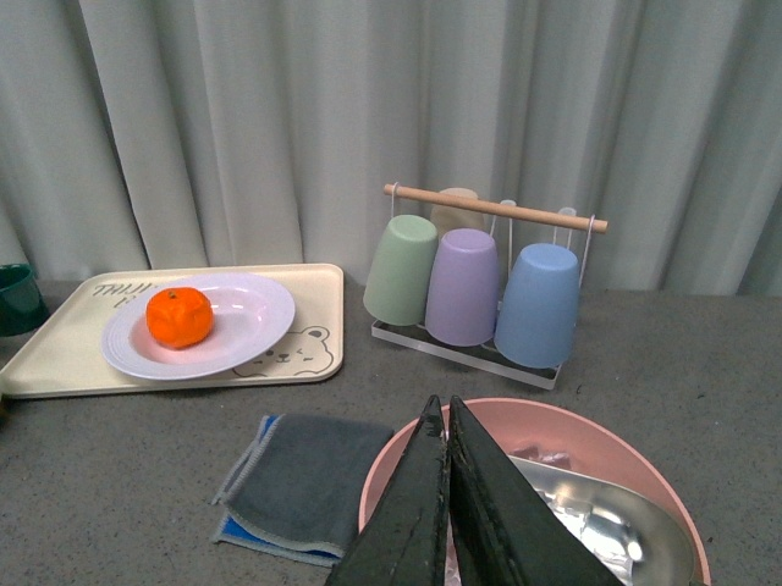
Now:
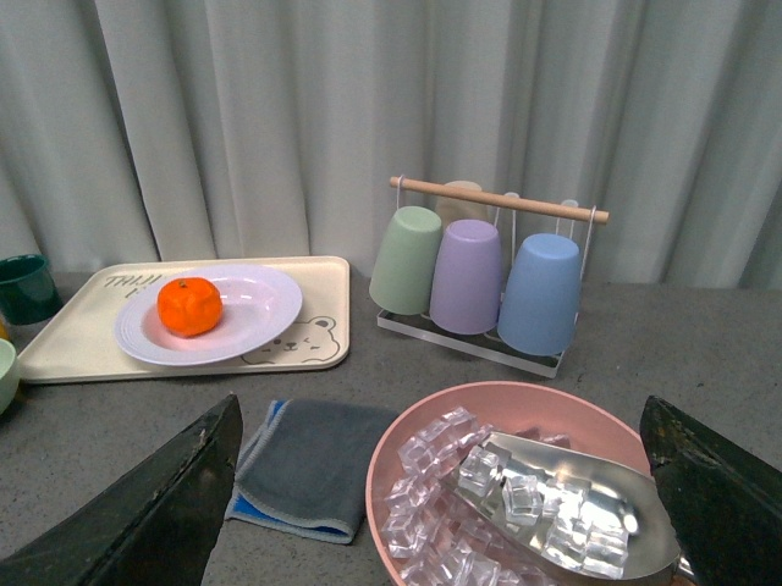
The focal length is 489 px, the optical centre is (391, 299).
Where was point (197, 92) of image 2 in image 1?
[186, 97]
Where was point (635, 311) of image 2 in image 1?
[634, 319]
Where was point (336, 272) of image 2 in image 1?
[330, 280]
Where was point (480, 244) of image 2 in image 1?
[477, 255]
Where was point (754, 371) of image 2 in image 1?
[755, 381]
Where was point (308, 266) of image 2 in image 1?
[301, 274]
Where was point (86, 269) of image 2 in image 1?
[73, 277]
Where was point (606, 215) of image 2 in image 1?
[605, 224]
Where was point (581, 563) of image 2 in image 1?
out of view
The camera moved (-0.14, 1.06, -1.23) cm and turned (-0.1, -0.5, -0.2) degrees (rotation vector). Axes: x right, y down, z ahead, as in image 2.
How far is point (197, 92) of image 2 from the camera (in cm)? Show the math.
In image 1: (186, 97)
Lens distortion: small
With the camera's turn undone = (186, 97) rotated by (0.1, 0.5, 0.2) degrees = (192, 96)
Parallax in x = 192 − 197 = -5 px, too small to triangulate
Depth ≈ 64.3 cm
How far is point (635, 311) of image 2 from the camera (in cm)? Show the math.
In image 1: (634, 319)
Lens distortion: small
With the camera's turn undone = (634, 319) rotated by (0.1, 0.5, 0.2) degrees = (639, 319)
Parallax in y = 319 − 311 = 8 px, too small to triangulate
Depth ≈ 66.9 cm
